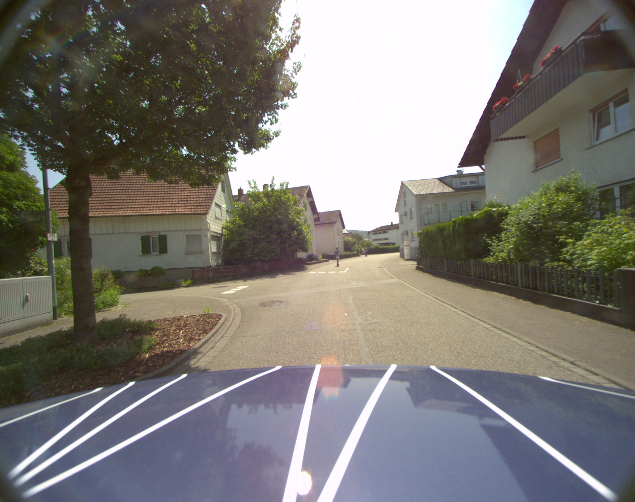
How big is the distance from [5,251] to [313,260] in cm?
2270

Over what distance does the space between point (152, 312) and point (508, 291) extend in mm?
10544

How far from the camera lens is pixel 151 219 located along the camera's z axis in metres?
15.5

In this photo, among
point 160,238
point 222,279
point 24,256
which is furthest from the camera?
point 160,238

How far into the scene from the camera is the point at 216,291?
35.9 ft

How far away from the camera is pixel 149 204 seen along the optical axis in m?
15.9

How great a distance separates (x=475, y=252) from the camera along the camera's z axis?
8384 mm

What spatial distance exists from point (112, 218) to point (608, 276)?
71.3 ft

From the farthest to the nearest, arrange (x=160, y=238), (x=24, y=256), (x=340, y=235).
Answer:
(x=340, y=235) → (x=160, y=238) → (x=24, y=256)

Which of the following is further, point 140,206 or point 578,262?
point 140,206

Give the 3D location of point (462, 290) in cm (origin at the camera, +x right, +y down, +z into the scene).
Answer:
(519, 134, 803)

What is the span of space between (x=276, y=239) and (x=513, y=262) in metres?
15.5

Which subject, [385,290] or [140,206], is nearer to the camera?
[385,290]

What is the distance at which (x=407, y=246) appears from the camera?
26513 millimetres

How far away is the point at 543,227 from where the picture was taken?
5.82 m

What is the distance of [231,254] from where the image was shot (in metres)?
19.0

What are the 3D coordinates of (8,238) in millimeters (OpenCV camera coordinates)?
(-8508, -406, 6126)

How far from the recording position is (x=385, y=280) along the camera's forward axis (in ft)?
39.6

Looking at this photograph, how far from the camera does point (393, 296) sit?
7874mm

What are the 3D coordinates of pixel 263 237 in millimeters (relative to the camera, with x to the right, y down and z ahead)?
(-4550, -1289, 18433)

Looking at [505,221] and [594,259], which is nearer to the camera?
[594,259]

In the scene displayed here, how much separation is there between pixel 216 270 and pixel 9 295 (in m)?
12.5

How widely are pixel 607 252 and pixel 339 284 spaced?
27.4 feet
